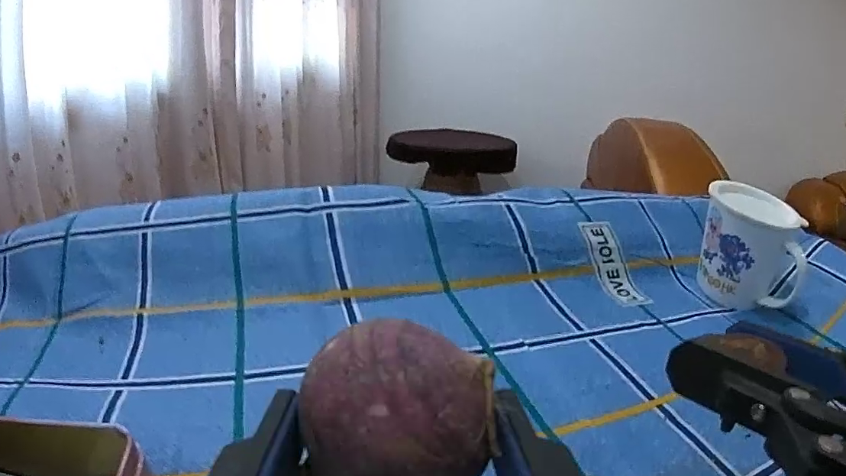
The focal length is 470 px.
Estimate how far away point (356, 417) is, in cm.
9.2
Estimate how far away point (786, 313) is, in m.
0.325
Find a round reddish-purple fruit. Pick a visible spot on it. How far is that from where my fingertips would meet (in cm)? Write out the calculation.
Where the fingertips would meet: pixel (394, 404), depth: about 13.1 cm
Round reddish-purple fruit: pixel (393, 406), depth: about 9.2 cm
Ahead = object depth - fingertip depth = 9.2 - 13.1 = -3.9 cm
Right of the fingertips: about 0.0 cm
Down from the fingertips: about -1.0 cm
Distance = sqrt(ahead^2 + right^2 + down^2) = sqrt((-3.9)^2 + 0.0^2 + (-1.0)^2) = 4.0 cm
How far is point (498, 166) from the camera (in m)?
2.007
